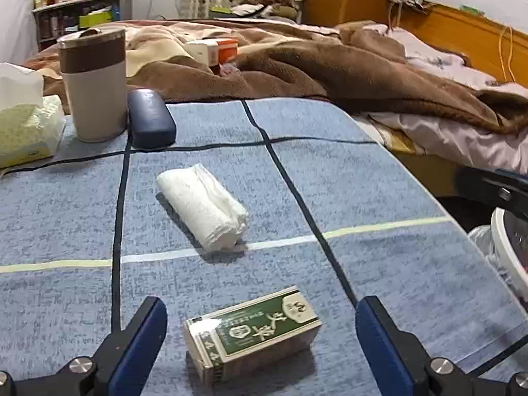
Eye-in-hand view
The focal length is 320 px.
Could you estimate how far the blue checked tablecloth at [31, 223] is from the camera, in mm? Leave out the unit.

237

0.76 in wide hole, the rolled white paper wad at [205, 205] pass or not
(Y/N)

N.

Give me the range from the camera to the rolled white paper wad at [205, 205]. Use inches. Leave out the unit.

9.6

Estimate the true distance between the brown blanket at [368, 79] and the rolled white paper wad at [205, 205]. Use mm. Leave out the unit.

624

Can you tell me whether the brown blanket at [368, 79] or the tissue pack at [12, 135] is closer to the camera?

tissue pack

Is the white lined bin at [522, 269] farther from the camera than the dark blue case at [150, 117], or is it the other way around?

dark blue case

